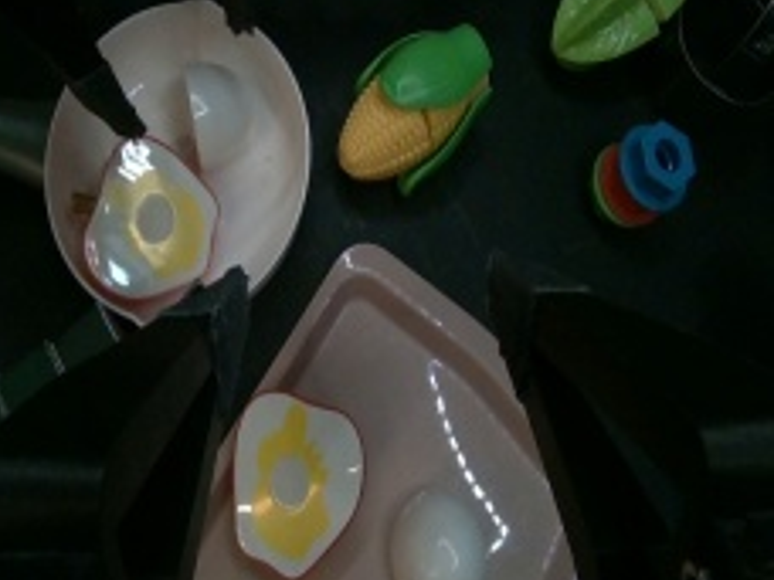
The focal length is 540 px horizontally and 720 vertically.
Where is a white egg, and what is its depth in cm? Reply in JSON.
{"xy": [436, 551], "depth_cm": 24.6}
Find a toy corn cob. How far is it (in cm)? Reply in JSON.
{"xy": [422, 96], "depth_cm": 27.4}
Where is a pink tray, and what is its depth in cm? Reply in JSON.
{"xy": [429, 395], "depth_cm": 28.4}
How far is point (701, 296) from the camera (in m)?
0.30
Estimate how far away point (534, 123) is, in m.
0.32
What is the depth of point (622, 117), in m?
0.33
